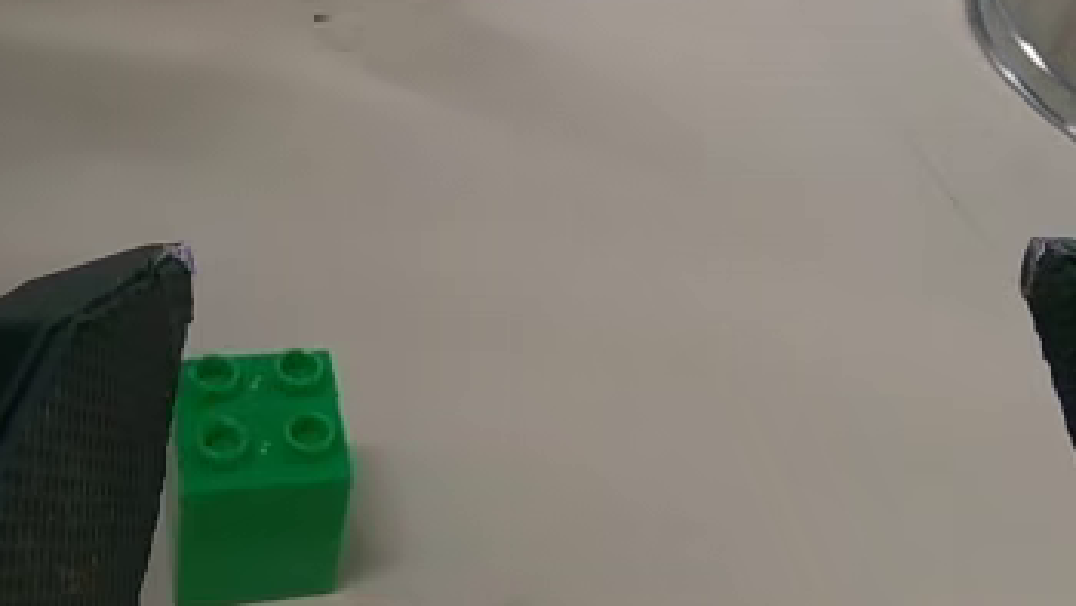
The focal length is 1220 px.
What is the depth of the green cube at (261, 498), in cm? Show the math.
Actual span ≈ 4.6 cm
Edge pixels: (259, 355), (264, 598)
Span in the image = √((264 - 259)² + (598 - 355)²) = 243 px
Distance from the camera = focal length · actual span / span in the image = 1220 · 4.6 / 243 = 23.1 cm
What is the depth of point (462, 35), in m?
0.403
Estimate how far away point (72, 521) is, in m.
0.074
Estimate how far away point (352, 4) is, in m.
0.404
